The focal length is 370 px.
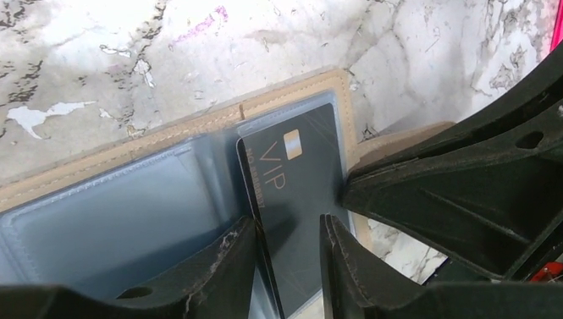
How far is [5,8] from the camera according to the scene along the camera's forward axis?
10.1 centimetres

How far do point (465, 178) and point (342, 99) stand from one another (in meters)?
0.068

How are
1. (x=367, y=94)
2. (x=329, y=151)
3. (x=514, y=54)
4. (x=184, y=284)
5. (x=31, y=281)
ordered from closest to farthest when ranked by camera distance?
(x=184, y=284) < (x=31, y=281) < (x=329, y=151) < (x=367, y=94) < (x=514, y=54)

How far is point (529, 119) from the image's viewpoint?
0.467 feet

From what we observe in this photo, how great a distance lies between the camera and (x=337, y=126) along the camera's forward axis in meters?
0.173

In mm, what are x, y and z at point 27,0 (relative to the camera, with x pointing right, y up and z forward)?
(-67, 42, 103)

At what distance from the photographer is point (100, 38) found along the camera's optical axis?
11.4 cm

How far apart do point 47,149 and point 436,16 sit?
21.3 cm

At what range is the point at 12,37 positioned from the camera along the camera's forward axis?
0.335 feet

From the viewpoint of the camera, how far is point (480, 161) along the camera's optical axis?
135 mm

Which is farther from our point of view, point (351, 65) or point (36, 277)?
point (351, 65)

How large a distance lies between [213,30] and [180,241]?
0.077m

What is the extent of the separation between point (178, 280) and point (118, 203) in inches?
2.01

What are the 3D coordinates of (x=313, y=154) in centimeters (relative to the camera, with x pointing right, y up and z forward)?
(1.4, 0.2, 16.2)

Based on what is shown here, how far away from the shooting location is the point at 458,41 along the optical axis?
0.240m

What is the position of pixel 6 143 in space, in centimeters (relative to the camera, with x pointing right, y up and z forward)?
(-7.4, 0.4, 10.4)

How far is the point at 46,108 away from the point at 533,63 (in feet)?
1.250

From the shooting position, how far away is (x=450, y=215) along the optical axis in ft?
0.506

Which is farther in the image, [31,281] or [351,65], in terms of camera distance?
[351,65]

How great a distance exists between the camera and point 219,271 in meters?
0.086

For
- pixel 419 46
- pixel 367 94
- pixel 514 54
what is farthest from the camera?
pixel 514 54

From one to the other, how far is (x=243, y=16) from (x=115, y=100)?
0.186 feet

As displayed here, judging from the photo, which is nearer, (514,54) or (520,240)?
(520,240)
